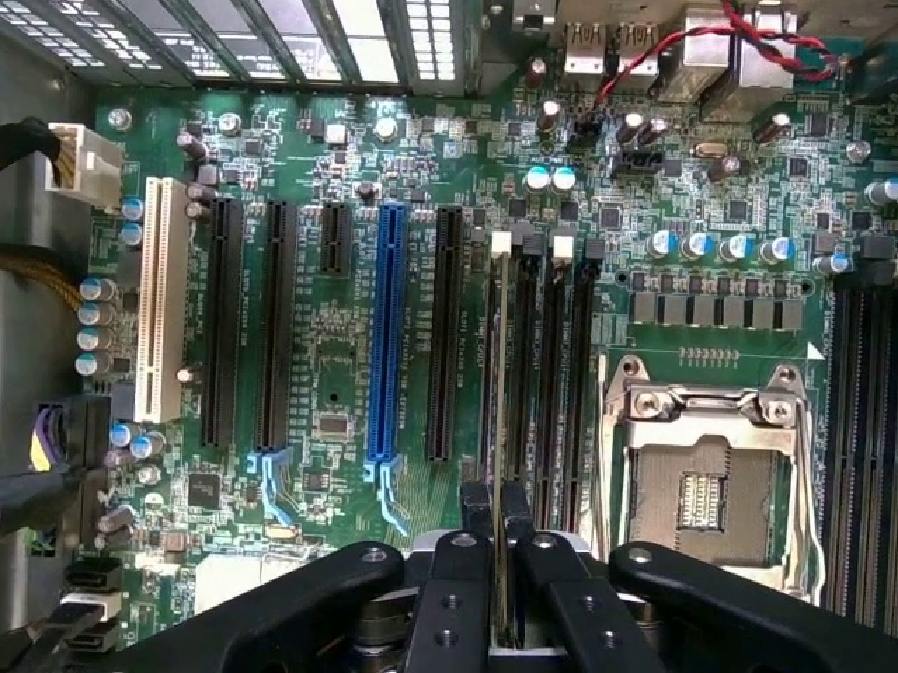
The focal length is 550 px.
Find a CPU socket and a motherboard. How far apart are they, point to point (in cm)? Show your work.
CPU socket: at (699, 477), depth ≈ 19.6 cm
Motherboard: at (338, 379), depth ≈ 20.3 cm
Difference across the image ≈ 13.4 cm
Depth difference = 20.3 − 19.6 = 0.7 cm
Straight-line distance = √(difference across the image² + depth difference²) = √(13.4² + 0.7²) = 13.4 cm
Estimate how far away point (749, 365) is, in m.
0.197
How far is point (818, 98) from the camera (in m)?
0.196
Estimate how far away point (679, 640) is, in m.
0.096
